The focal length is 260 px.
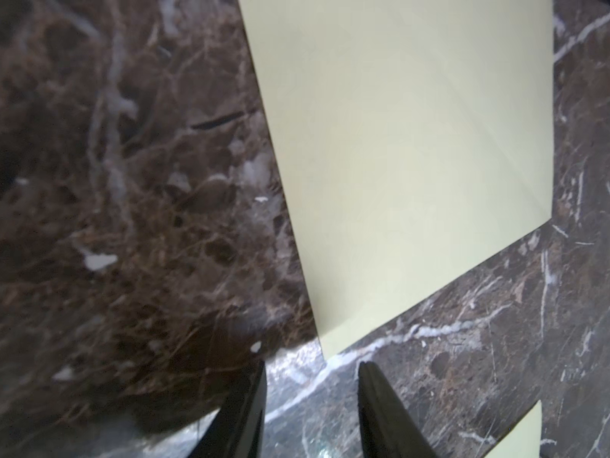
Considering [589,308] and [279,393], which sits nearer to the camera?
[279,393]

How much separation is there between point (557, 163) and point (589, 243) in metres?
0.098

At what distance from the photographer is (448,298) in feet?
0.471

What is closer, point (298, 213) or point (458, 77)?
point (298, 213)

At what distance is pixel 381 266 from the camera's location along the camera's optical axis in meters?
0.120

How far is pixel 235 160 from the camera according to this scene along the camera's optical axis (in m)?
0.086

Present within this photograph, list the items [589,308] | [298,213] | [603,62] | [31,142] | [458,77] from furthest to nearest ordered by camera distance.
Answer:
1. [589,308]
2. [603,62]
3. [458,77]
4. [298,213]
5. [31,142]

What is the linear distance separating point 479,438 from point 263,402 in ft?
0.591

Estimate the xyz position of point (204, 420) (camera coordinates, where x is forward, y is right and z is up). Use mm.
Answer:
(92, -36, -64)

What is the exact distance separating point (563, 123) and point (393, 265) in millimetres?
174

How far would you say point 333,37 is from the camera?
9.6 cm

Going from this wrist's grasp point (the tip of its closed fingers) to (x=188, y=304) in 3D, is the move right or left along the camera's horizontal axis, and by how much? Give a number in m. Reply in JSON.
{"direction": "left", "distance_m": 0.041}

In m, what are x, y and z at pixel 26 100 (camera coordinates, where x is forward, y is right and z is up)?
(0.064, -0.068, 0.030)

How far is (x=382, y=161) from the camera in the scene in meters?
0.113

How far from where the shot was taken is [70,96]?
0.221 feet

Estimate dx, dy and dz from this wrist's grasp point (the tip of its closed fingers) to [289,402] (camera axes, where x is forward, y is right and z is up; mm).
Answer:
(11, -9, -17)

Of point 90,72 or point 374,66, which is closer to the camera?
point 90,72

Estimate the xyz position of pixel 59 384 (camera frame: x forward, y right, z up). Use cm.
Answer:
(7.3, -6.9, -4.1)

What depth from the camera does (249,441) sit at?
7.4cm

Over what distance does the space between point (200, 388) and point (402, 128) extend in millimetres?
127

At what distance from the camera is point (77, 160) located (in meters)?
0.070

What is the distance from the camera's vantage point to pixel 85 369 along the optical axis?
76 millimetres

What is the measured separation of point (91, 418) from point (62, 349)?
22 mm

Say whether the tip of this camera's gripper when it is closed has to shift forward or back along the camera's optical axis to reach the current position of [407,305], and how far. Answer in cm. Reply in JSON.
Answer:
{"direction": "forward", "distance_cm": 3.5}

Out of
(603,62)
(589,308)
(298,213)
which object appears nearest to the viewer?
(298,213)

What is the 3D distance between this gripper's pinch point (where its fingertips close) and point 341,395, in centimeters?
3.4

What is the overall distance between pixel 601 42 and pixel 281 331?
0.301 m
